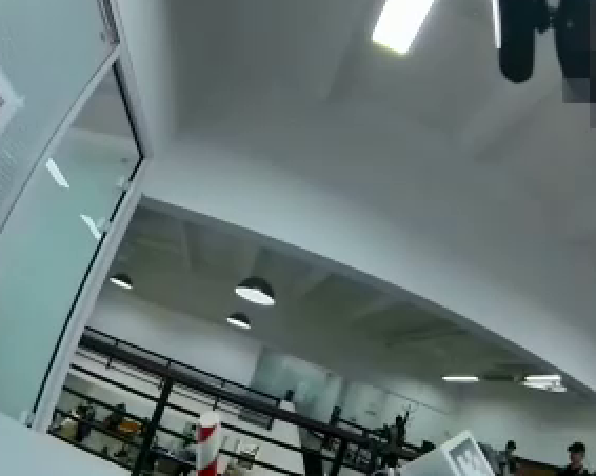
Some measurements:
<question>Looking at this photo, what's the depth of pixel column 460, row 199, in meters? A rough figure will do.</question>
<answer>3.02 meters</answer>
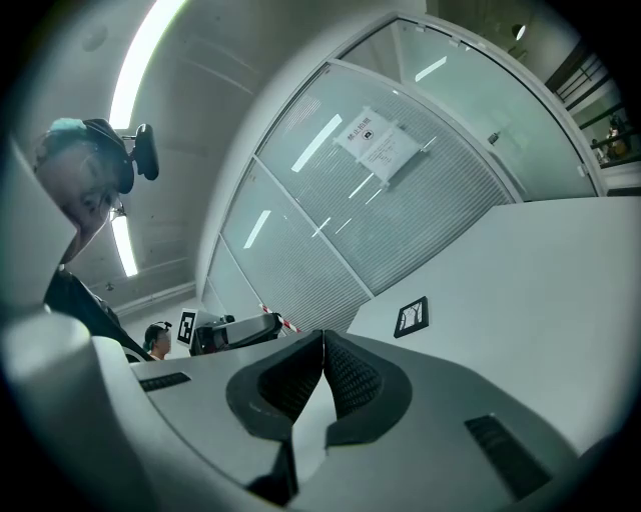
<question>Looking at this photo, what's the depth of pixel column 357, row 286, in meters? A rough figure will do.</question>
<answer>1.05 meters</answer>
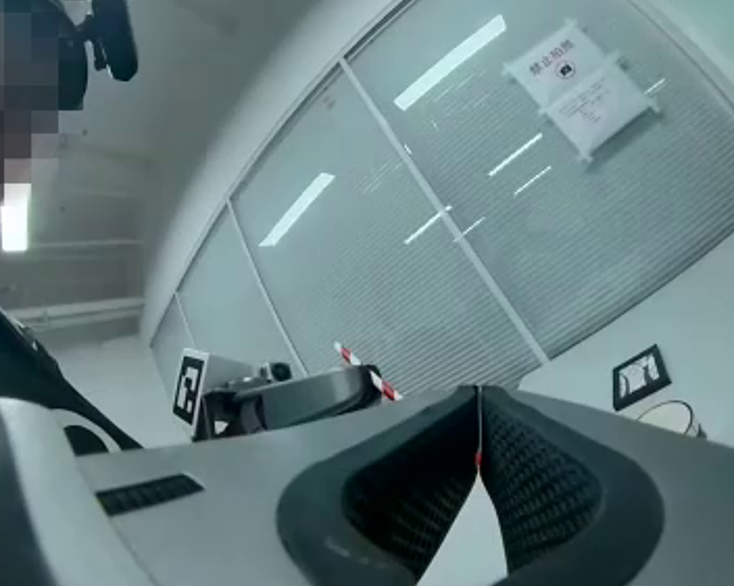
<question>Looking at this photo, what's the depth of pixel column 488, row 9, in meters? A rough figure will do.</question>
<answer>0.90 meters</answer>
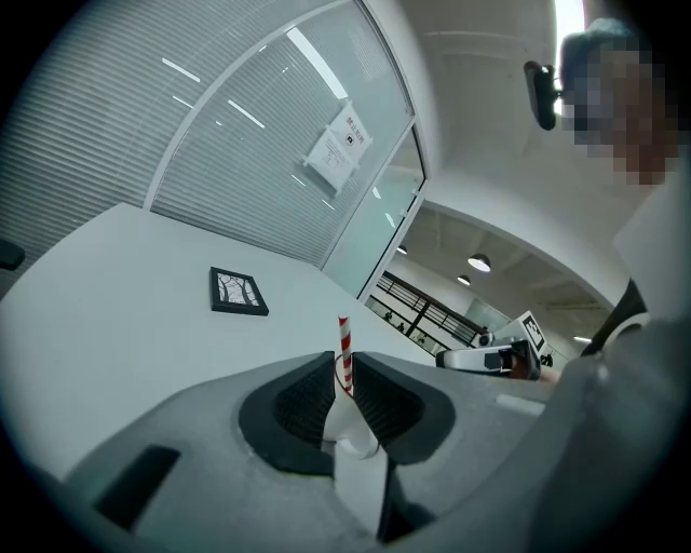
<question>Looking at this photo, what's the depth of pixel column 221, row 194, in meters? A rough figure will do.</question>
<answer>0.55 meters</answer>
